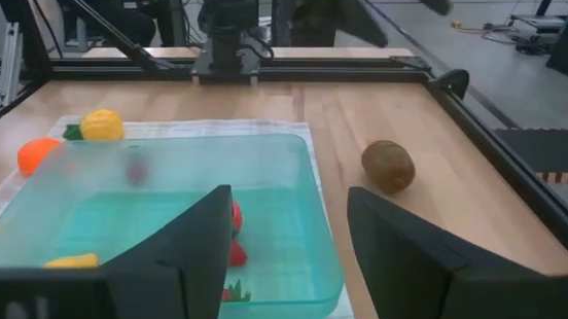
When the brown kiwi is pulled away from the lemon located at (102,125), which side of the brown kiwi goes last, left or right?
left
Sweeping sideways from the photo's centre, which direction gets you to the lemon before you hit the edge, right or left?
left
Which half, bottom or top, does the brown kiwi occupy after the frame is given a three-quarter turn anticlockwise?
bottom
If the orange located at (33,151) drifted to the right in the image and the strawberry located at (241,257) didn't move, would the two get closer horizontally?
yes
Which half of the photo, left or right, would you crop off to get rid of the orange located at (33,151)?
left
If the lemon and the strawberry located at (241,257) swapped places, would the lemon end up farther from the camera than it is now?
no
